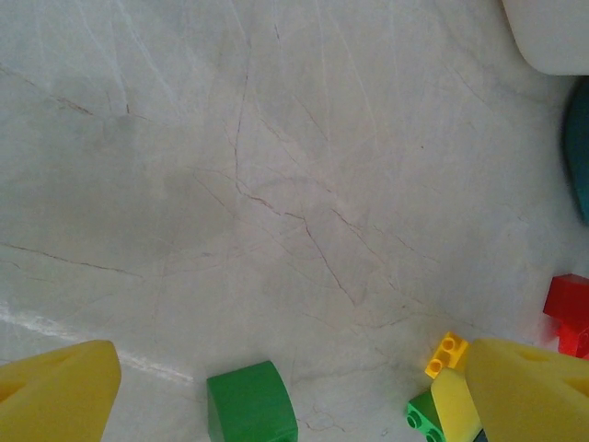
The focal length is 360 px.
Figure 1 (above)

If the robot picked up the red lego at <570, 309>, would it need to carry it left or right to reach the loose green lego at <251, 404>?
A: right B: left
B

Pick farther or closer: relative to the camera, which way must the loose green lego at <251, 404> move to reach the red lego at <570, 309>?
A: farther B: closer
A

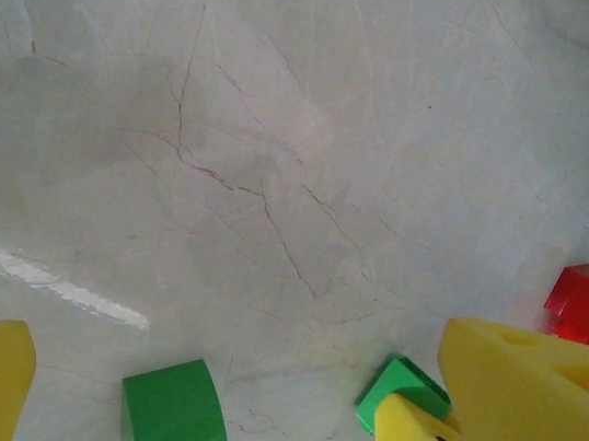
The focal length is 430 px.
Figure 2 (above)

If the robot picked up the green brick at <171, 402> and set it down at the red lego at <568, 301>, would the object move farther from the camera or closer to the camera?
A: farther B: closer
A

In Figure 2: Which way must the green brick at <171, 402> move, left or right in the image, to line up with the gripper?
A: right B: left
A

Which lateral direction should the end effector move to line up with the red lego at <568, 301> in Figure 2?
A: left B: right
B

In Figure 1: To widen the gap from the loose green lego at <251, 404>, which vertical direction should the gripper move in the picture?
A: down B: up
B

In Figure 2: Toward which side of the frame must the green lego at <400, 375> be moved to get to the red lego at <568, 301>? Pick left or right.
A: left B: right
B

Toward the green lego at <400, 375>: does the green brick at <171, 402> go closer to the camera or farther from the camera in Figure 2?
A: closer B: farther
B

